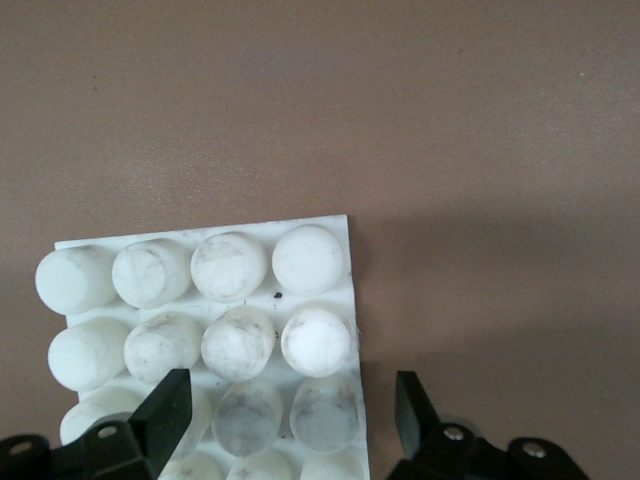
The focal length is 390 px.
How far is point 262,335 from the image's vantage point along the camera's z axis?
0.502 feet

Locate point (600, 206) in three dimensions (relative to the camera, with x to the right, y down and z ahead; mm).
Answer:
(114, -14, 158)

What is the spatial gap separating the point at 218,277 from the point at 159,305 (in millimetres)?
30

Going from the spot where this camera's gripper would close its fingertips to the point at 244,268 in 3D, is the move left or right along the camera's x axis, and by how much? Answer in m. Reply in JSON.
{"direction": "left", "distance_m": 0.019}

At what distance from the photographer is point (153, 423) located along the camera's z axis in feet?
0.39

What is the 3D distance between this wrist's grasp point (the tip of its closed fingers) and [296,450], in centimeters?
3.4

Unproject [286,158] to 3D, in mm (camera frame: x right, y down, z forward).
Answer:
(-15, -35, 164)

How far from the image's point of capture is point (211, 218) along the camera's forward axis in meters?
0.17

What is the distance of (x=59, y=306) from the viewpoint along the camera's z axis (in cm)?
15.3

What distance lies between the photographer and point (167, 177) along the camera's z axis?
0.550ft

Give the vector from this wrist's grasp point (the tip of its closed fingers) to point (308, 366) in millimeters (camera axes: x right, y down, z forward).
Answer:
(5, -12, -15)

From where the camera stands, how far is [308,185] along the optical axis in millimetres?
164

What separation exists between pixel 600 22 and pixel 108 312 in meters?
0.24

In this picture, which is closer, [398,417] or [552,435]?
[398,417]

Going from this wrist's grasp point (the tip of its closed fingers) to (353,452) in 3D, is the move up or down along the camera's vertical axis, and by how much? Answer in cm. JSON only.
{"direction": "down", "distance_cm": 3.2}

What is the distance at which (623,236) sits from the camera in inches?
6.24

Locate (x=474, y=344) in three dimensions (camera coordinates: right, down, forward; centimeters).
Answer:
(6.5, 4.4, 16.6)

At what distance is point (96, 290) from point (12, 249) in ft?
0.19

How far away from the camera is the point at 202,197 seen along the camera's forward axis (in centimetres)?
16.8

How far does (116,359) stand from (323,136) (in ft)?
0.42

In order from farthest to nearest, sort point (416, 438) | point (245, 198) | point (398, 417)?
1. point (245, 198)
2. point (398, 417)
3. point (416, 438)

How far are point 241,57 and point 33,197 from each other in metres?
0.11

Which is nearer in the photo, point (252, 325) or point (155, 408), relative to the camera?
point (155, 408)

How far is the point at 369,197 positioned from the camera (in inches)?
6.43

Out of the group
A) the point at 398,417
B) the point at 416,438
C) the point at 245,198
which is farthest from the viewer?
the point at 245,198

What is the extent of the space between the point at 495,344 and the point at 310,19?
0.516ft

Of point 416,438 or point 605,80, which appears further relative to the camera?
point 605,80
